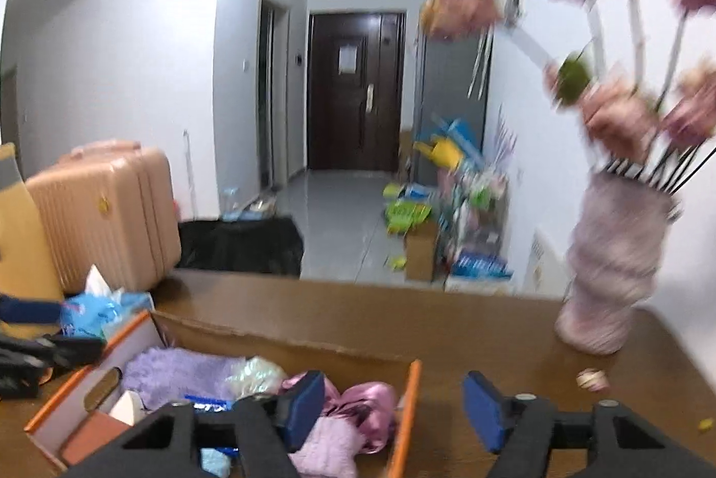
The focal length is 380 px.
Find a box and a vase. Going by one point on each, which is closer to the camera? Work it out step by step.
Box: pixel (421, 239), depth ≈ 214.0 cm
Vase: pixel (614, 255), depth ≈ 40.4 cm
Compare the depths: 40.4 < 214.0
Answer: vase
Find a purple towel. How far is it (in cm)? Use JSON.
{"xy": [163, 375], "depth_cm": 34.3}
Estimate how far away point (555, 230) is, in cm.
121.8
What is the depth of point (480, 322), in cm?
53.9
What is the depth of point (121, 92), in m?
2.175
